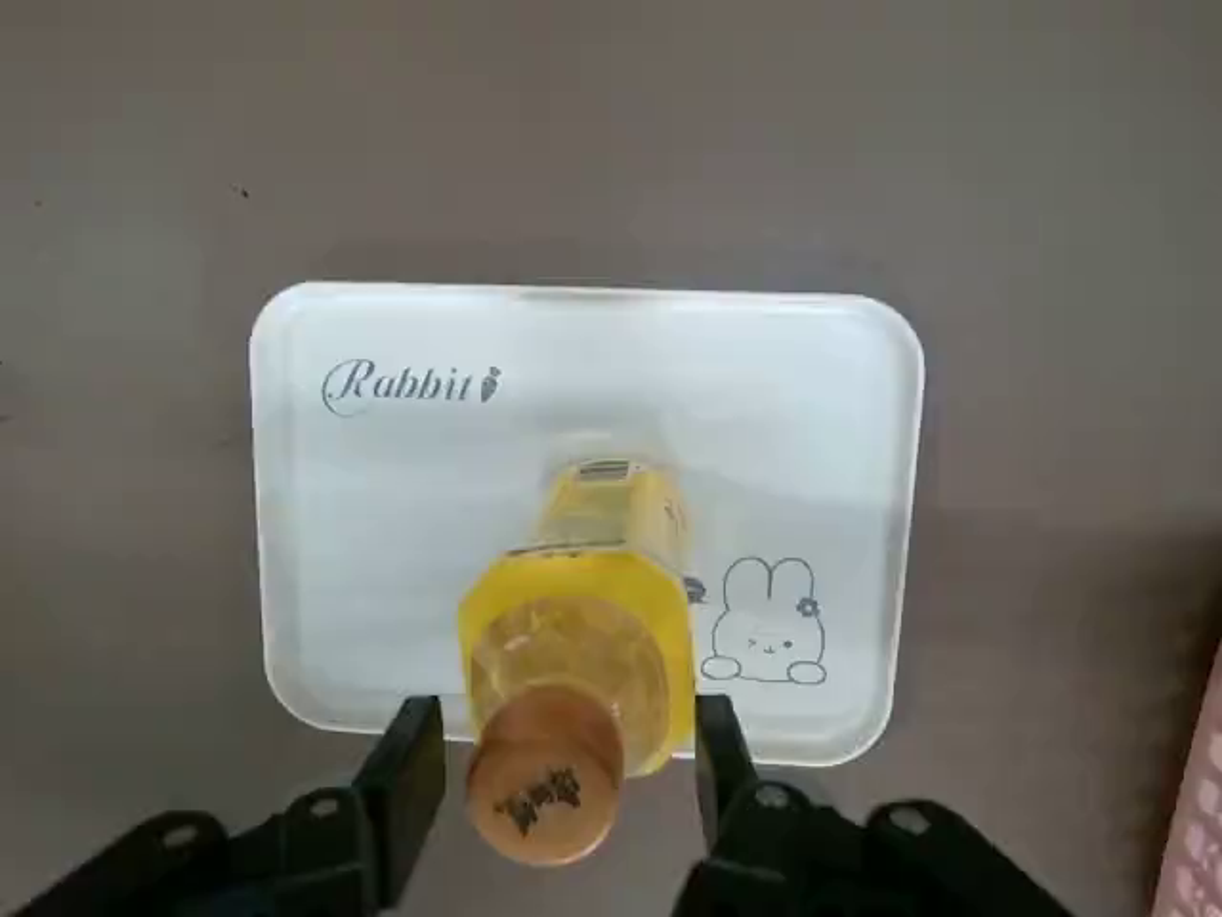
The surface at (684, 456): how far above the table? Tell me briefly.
It's 0 cm up.

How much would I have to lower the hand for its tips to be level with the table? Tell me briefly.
The drop is 20 cm.

